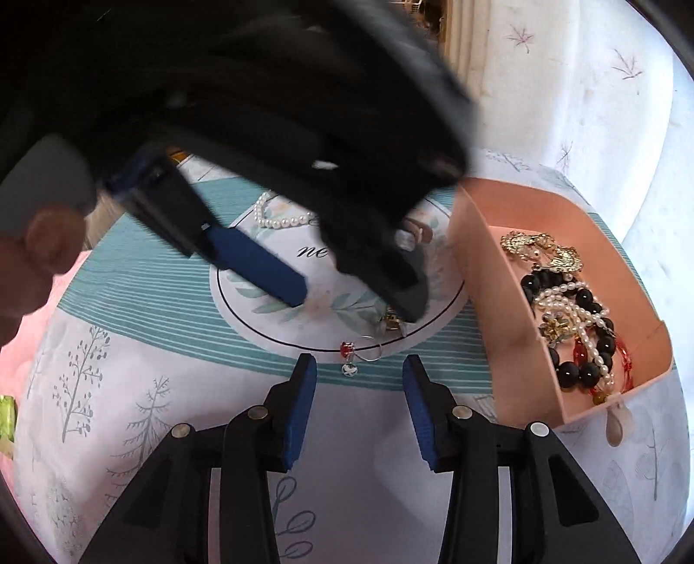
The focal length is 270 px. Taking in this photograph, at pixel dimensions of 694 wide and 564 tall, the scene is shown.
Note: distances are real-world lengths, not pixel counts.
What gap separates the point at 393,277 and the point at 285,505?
0.11 metres

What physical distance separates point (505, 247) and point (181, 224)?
21.1 centimetres

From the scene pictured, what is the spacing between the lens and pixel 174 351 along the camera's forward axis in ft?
0.45

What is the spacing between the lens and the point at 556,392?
7.3 cm

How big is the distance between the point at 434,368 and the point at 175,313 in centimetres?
17.0

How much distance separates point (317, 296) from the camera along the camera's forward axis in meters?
0.16

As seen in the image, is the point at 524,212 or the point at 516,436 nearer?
the point at 516,436

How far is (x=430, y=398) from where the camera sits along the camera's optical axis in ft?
0.28

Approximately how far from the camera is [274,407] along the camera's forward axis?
81 millimetres

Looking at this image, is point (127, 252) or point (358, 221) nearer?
point (358, 221)

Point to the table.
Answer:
(130,404)

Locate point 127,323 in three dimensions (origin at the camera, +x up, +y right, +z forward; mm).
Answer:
(-22, -172, 149)

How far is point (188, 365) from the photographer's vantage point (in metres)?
0.13

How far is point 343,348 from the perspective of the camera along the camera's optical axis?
0.14 meters

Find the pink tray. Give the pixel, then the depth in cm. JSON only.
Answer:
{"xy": [490, 313], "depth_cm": 13.3}

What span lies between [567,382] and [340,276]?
15.4 cm

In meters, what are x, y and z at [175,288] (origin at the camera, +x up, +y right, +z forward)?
(0.004, -0.135, 0.170)

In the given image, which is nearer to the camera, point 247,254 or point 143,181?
point 143,181

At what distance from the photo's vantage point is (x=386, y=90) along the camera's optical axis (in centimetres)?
3.4
